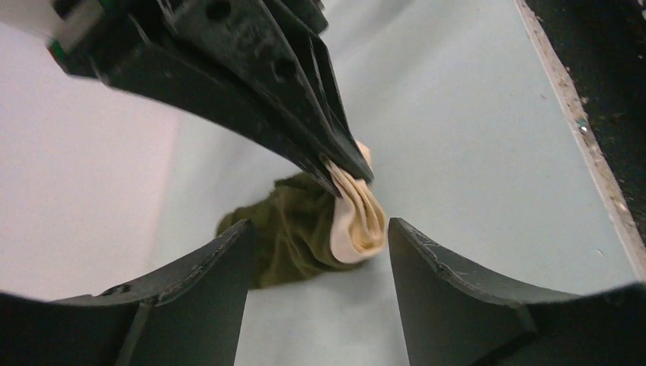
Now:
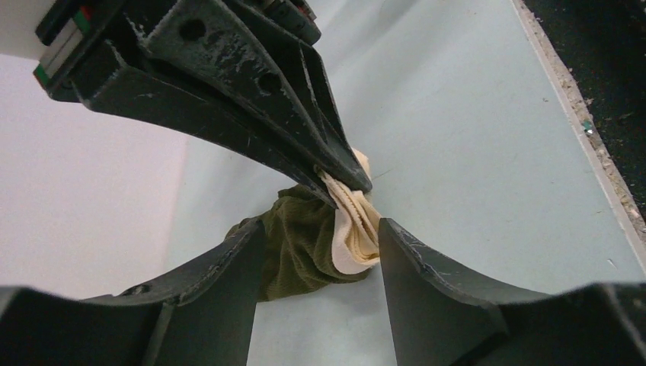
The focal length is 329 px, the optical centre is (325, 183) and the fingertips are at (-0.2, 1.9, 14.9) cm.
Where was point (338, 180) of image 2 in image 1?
[343, 169]
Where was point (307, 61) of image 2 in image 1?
[315, 50]
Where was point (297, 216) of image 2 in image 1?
[295, 206]
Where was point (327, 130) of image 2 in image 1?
[333, 120]
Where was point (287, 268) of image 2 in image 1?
[282, 256]
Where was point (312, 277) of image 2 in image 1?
[308, 266]
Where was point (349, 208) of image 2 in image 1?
[353, 197]
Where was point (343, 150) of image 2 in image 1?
[346, 140]
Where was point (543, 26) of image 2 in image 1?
[543, 25]
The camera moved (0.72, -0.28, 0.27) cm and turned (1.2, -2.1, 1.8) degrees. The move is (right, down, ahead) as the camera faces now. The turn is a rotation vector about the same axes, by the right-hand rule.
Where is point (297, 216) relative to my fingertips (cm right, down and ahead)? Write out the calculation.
Same point in image 1: (295, 206)
Lens distortion: small
Without the rotation = (295, 206) rotated by (-1.2, 2.1, -1.8) degrees = (308, 214)
Parallax in x = 308 - 297 = 11 px
Pixels from centre = 308 - 325 = -17 px
Depth = (focal length × move right - pixels from centre × move ahead) / parallax = (329 × 0.72 - (-17) × 0.27) / 11 = (236.88 - (-4.59)) / 11 = 241.47 / 11 = 22.0 cm
Right of the camera = (x - centre x) × depth / focal length = (297 - 325) × 22.0 / 329 = -1.9 cm
Down from the camera = (y - centre y) × depth / focal length = (216 - 183) × 22.0 / 329 = 2.2 cm
From the fingertips = (right, down, depth) - fingertips = (-1.9, 2.2, 22.0) - (-0.2, 1.9, 14.9) = (-1.7, 0.3, 7.1) cm
Between the fingers? no
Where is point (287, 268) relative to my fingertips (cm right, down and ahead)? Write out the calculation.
Same point in image 1: (282, 256)
Lens distortion: small
Without the rotation = (282, 256) rotated by (-1.2, 2.1, -1.8) degrees = (296, 264)
Parallax in x = 296 - 287 = 9 px, too small to triangulate
Estimated depth ≈ 24.9 cm
Right of the camera = (x - centre x) × depth / focal length = (287 - 325) × 24.9 / 329 = -2.9 cm
Down from the camera = (y - centre y) × depth / focal length = (268 - 183) × 24.9 / 329 = 6.4 cm
From the fingertips = (right, down, depth) - fingertips = (-2.9, 6.4, 24.9) - (-0.2, 1.9, 14.9) = (-2.7, 4.5, 10.0) cm
Between the fingers? no
